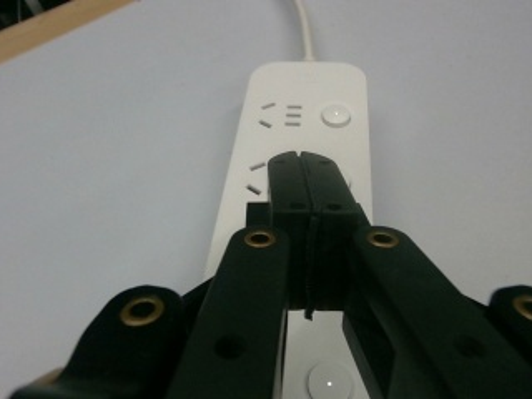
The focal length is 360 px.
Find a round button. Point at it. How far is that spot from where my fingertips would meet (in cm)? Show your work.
Where the fingertips would meet: pixel (305, 206), depth ≈ 11.2 cm
Round button: pixel (330, 383), depth ≈ 12.6 cm
Ahead = object depth - fingertip depth = 12.6 - 11.2 = 1.4 cm
Right of the fingertips ≈ 1.0 cm
Down from the fingertips ≈ 6.2 cm
Total distance = √(ahead² + right² + down²) = √(1.4² + 1.0² + 6.2²) = 6.4 cm
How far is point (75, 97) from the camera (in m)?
0.276
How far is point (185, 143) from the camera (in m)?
0.237
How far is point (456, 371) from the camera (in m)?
0.047
